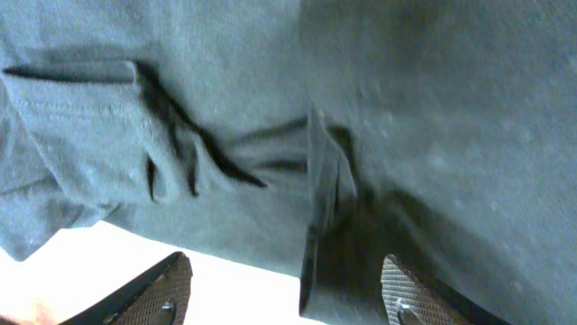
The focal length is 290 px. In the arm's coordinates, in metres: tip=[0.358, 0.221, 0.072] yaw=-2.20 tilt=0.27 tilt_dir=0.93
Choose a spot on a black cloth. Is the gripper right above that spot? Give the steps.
Black cloth: at (307, 136)
Going straight down, the gripper lands at: (318, 183)
Offset right in the picture: about -0.007 m
Offset up in the picture: about 0.023 m
Picture right, in the arm's axes = (cos(yaw), sin(yaw)) = (cos(-2.20), sin(-2.20)) = (-0.589, -0.808)
Picture up, in the arm's axes = (-sin(yaw), cos(yaw)) = (0.808, -0.589)
Move = offset right * picture right + offset up * picture up = -0.007 * (-0.589, -0.808) + 0.023 * (0.808, -0.589) = (0.023, -0.008) m
Target = tip + move = (0.358, 0.221) + (0.023, -0.008) = (0.381, 0.213) m
Distance to move = sqrt(0.023^2 + (-0.008)^2) = 0.024 m
Lined up (within 0.02 m)? 0.024 >= 0.02, so no
